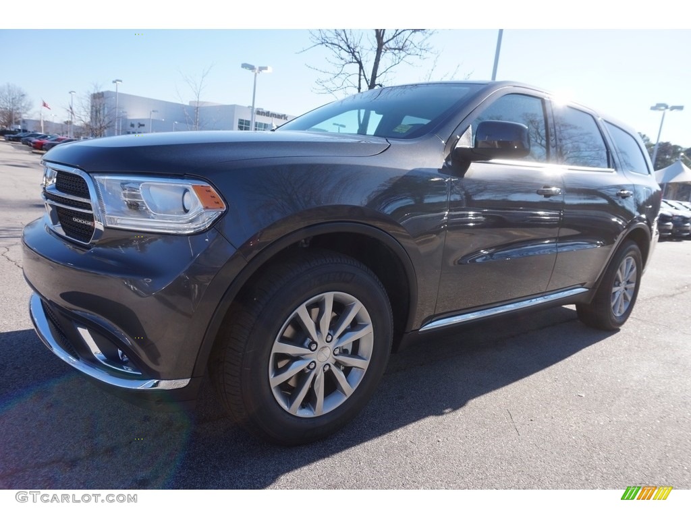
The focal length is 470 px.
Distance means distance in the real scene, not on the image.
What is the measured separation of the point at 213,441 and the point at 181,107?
81.3 meters

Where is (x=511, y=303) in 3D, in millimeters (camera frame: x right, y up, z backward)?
(1074, -291, -3033)

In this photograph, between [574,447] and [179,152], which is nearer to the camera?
[179,152]

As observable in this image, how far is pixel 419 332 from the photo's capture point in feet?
8.23

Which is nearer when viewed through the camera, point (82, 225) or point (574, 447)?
point (82, 225)

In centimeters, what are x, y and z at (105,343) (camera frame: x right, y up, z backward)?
(-91, -32, -178)

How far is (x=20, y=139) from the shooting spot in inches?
2025

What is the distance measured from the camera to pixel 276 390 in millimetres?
1988

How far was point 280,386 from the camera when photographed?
2.05 meters

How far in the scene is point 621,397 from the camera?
2.99m

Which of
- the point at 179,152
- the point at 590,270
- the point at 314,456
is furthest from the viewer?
the point at 590,270

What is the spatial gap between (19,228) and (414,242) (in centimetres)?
611

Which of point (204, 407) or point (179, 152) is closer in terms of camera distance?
point (179, 152)

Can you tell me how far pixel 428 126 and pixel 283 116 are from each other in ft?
161

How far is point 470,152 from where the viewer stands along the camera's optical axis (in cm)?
245

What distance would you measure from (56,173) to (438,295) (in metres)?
1.92

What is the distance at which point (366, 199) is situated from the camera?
2.07 metres

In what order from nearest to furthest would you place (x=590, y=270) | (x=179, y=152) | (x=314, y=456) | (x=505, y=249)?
(x=179, y=152)
(x=314, y=456)
(x=505, y=249)
(x=590, y=270)

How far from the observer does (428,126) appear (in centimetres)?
255

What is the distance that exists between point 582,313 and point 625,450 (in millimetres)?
2097

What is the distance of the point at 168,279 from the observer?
5.41ft

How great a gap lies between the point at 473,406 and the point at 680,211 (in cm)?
1870

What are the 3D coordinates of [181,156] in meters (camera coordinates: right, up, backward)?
(-0.62, 0.39, -1.75)
